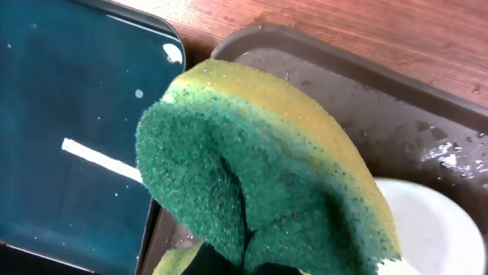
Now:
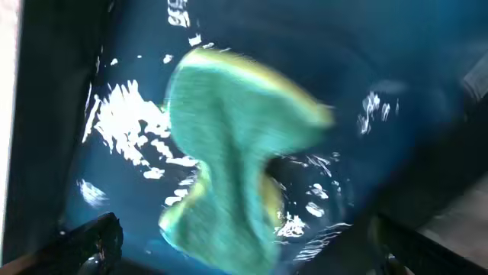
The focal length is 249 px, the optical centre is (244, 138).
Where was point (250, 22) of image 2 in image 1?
[50, 75]
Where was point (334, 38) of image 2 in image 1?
[95, 75]
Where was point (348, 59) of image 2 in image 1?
[107, 86]
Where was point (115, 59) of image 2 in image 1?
out of view
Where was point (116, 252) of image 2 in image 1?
on the gripper
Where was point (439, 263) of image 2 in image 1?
on the gripper
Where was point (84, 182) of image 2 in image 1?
out of view
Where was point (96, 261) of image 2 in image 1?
on the gripper
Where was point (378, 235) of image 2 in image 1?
on the gripper
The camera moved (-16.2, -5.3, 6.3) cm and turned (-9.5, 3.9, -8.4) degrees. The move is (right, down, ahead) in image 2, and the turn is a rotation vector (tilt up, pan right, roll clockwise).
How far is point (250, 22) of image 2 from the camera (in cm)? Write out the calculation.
In image 1: (50, 75)
Lens distortion: small
With the camera's turn undone = (50, 75) rotated by (9.5, -3.9, 8.4) degrees = (22, -10)
Disparity in x = 22 − 250 = -228 px
Pixels from centre = 22 − 244 = -222 px
Depth = (focal length × move right − pixels from centre × move ahead) / disparity = (249 × (-16.2) − (-222) × 6.3) / (-228) = (-4033.8 − (-1398.6)) / (-228) = -2635.2 / (-228) = 11.6 cm
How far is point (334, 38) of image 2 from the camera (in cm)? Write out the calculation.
In image 1: (95, 75)
Lens distortion: small
With the camera's turn undone = (95, 75) rotated by (9.5, -3.9, 8.4) degrees = (75, -1)
Disparity in x = 75 − 334 = -259 px
Pixels from centre = 75 − 244 = -169 px
Depth = (focal length × move right − pixels from centre × move ahead) / disparity = (249 × (-16.2) − (-169) × 6.3) / (-259) = (-4033.8 − (-1064.7)) / (-259) = -2969.1 / (-259) = 11.5 cm
